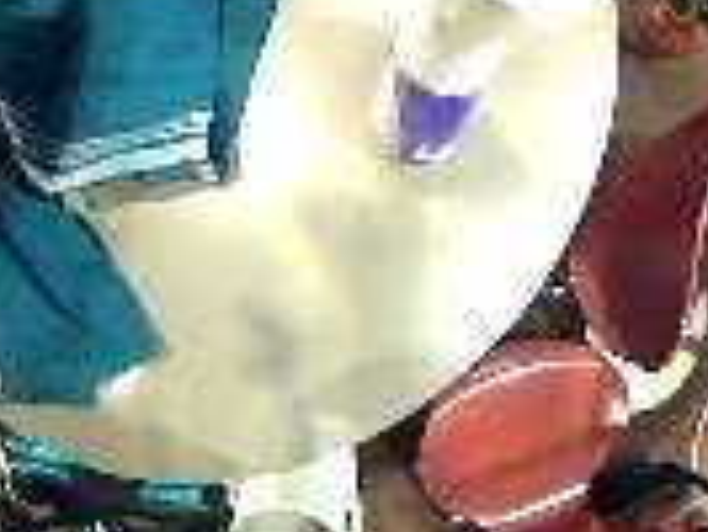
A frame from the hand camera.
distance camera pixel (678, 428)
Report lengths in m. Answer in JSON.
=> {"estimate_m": 1.593}
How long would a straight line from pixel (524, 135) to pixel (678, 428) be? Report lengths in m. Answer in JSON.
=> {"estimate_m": 2.191}
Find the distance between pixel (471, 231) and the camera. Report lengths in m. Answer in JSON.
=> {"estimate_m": 0.337}
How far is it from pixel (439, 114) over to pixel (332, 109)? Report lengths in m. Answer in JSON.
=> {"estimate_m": 0.147}
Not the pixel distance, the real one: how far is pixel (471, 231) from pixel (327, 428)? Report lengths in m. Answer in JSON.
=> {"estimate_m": 0.213}
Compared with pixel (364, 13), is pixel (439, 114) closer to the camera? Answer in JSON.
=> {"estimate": true}
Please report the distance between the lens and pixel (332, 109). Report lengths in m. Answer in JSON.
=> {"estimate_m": 0.323}
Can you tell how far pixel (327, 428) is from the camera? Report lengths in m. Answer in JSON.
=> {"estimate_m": 0.352}
